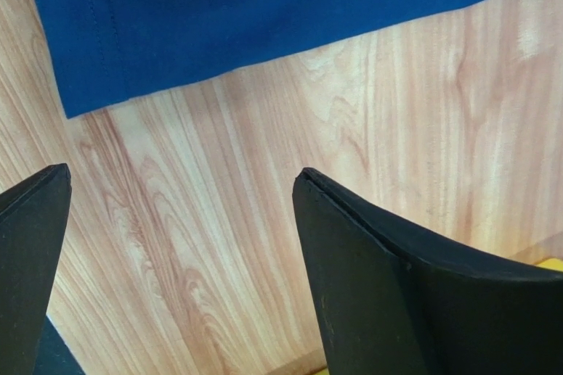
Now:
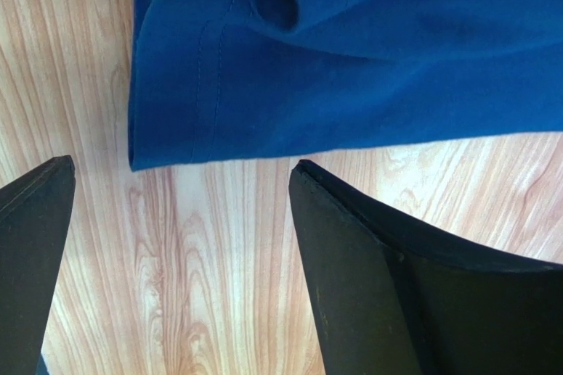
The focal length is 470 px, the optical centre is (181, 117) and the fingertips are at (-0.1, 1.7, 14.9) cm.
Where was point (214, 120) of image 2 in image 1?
[119, 55]
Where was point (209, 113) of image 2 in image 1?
[112, 50]
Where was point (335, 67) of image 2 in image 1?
out of view
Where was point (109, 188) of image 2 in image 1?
[62, 147]
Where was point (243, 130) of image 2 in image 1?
[147, 59]
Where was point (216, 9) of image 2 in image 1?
out of view
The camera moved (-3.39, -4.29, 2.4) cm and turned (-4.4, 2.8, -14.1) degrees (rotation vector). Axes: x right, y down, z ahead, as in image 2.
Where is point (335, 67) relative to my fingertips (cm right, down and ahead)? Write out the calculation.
Same point in image 1: out of view, so can't triangulate
Depth by eye ~ 15.7 cm
Right of the camera = (x - centre x) * depth / focal length = (335 - 181) * 15.7 / 470 = 5.1 cm
Down from the camera = (y - centre y) * depth / focal length = (67 - 117) * 15.7 / 470 = -1.7 cm
From the fingertips = (right, down, depth) - fingertips = (5.1, -1.7, 15.7) - (-0.1, 1.7, 14.9) = (5.2, -3.4, 0.8) cm
Between the fingers? no
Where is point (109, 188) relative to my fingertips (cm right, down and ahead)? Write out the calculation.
Same point in image 1: (62, 147)
Lens distortion: small
Corrected for the turn = (62, 147) rotated by (4.4, -2.8, 14.1) degrees = (38, 78)
Parallax in y = 78 - 188 = -110 px
Pixels from centre = 78 - 117 = -39 px
Depth = (focal length * move down - pixels from centre * move ahead) / parallax = (470 * (-4.29) - (-39) * 2.4) / (-110) = (-2016.3 - (-93.6)) / (-110) = -1922.7 / (-110) = 17.5 cm
Right of the camera = (x - centre x) * depth / focal length = (109 - 181) * 17.5 / 470 = -2.7 cm
Down from the camera = (y - centre y) * depth / focal length = (188 - 117) * 17.5 / 470 = 2.6 cm
From the fingertips = (right, down, depth) - fingertips = (-2.7, 2.6, 17.5) - (-0.1, 1.7, 14.9) = (-2.6, 0.9, 2.6) cm
Between the fingers? no
